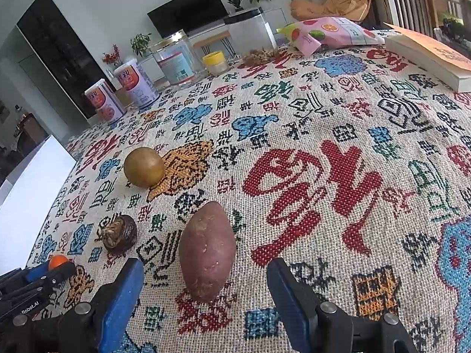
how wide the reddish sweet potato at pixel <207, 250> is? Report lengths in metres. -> Approx. 0.039 metres
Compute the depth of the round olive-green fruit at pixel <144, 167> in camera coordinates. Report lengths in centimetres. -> Approx. 25.3 centimetres
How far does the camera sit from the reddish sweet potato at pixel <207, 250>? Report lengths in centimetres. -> Approx. 14.4 centimetres
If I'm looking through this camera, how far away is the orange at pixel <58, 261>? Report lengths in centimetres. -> Approx. 24.2 centimetres
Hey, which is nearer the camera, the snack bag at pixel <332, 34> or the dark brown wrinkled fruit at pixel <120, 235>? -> The dark brown wrinkled fruit
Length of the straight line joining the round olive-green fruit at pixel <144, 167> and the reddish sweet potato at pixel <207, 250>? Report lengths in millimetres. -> Approx. 146 millimetres
